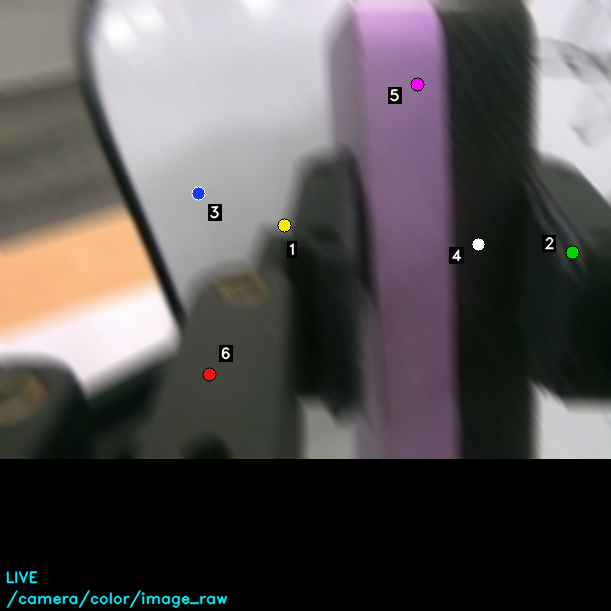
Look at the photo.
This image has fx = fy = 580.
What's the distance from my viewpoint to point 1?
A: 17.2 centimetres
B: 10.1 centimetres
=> A
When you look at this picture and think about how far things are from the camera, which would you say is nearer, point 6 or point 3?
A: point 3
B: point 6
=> B
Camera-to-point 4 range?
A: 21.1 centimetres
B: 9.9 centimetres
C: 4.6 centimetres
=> B
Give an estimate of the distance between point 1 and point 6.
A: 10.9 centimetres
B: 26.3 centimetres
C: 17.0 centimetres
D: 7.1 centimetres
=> A
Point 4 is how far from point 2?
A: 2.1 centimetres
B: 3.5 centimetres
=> A
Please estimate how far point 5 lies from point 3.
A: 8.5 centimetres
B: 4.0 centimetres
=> A
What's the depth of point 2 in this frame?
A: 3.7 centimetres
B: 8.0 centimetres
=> B
